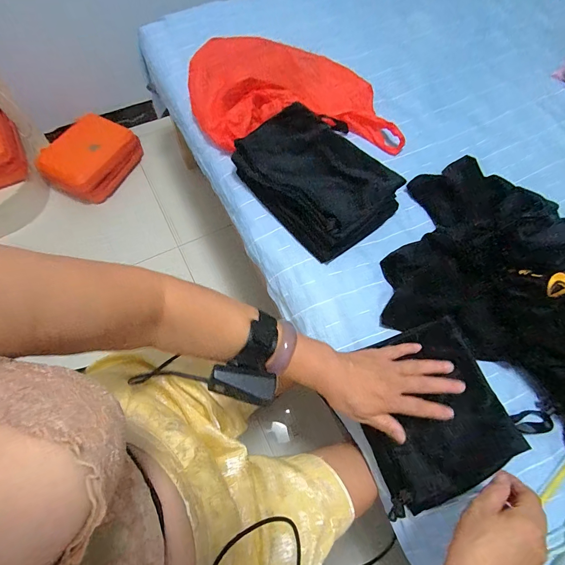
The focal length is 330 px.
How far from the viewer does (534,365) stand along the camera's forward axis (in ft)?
1.555

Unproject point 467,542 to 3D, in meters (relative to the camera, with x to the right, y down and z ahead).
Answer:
(0.174, 0.244, 0.308)

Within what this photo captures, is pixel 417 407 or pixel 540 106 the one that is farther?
pixel 540 106

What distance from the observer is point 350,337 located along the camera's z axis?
53.1 cm

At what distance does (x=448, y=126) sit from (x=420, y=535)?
76.7 centimetres

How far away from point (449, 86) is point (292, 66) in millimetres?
397

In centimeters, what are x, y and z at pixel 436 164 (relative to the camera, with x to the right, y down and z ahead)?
(32.1, -24.7, 68.7)

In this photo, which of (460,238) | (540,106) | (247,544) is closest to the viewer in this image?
(247,544)

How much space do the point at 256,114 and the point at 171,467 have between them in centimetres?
62.4

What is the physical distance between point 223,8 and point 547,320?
97.2 cm

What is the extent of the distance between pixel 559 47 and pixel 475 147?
0.469 meters

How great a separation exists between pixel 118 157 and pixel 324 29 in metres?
0.795

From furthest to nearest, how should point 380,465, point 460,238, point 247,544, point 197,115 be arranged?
point 197,115
point 460,238
point 380,465
point 247,544

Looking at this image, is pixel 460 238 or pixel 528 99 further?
pixel 528 99

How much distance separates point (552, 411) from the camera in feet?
1.552

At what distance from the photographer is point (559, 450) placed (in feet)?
1.513

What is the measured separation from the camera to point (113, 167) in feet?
3.869

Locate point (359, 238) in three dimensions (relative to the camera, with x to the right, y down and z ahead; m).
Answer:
(0.141, -0.080, 0.598)

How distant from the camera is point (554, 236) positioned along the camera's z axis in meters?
0.449

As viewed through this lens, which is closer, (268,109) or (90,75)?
(268,109)

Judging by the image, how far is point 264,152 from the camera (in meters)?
0.612

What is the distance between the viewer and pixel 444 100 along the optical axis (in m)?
0.770

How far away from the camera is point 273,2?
2.849ft
